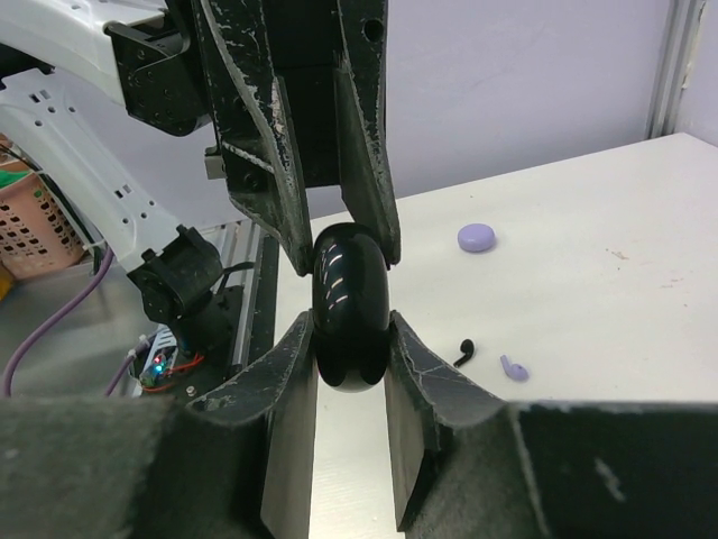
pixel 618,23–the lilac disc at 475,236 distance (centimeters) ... 42.4
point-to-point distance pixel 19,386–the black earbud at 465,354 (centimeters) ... 56.6
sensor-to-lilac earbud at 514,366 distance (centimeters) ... 42.3
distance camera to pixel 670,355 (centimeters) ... 40.4
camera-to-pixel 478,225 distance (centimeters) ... 60.0
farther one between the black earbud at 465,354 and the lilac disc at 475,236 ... lilac disc
